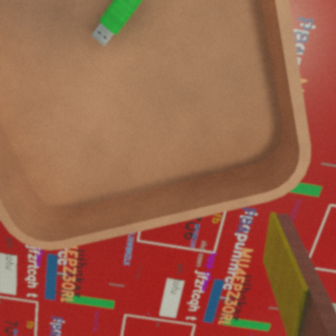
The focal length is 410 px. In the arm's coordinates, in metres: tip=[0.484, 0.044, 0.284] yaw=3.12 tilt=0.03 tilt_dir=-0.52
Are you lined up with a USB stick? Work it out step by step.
USB stick: pixel (114, 19)
Spot straight below the gripper: (162, 60)
Gap right in the picture: about -0.035 m
Gap up in the picture: about 0.029 m
Picture right, in the arm's axes = (cos(yaw), sin(yaw)) = (cos(3.12), sin(3.12)) = (-1.000, 0.022)
Picture up, in the arm's axes = (-sin(yaw), cos(yaw)) = (-0.022, -1.000)
Move = gap right * picture right + gap up * picture up = -0.035 * (-1.000, 0.022) + 0.029 * (-0.022, -1.000) = (0.034, -0.030) m
Goal = tip + move = (0.484, 0.044) + (0.034, -0.030) = (0.518, 0.014) m
Distance to move = sqrt(0.034^2 + (-0.030)^2) = 0.045 m
Lined up (within 0.02 m)? 0.045 >= 0.02, so no
